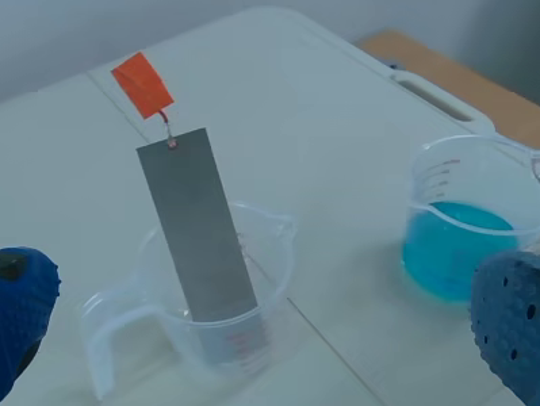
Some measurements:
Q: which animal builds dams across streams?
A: The beaver
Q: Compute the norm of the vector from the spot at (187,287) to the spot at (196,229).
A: 3.8 centimeters.
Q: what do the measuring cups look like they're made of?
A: They look like clear plastic.
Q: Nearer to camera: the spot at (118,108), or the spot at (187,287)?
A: The spot at (187,287).
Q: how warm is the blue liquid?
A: I can't tell its temperature from a photo.
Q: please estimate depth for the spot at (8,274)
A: 9.3 centimeters.
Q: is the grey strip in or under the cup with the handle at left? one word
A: In
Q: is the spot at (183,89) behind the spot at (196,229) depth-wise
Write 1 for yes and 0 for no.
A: 1
